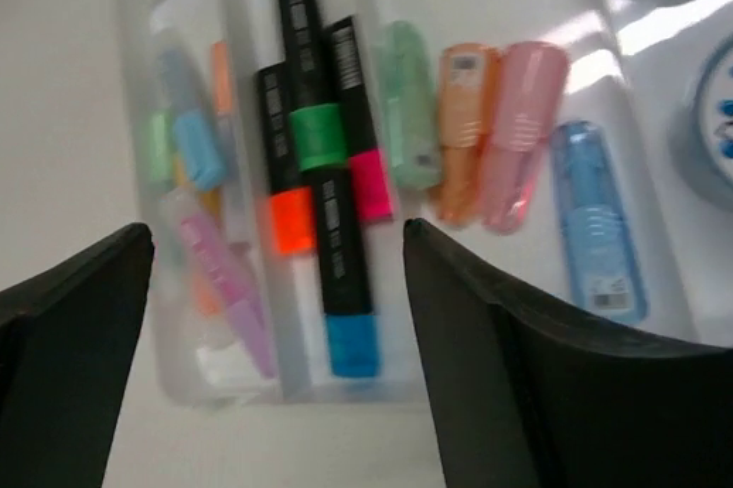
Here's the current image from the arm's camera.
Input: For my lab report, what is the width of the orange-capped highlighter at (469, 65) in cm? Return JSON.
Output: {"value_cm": 2.1}
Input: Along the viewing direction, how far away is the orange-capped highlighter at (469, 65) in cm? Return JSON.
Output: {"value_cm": 26.3}
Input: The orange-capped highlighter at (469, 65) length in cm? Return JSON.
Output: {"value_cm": 8.6}
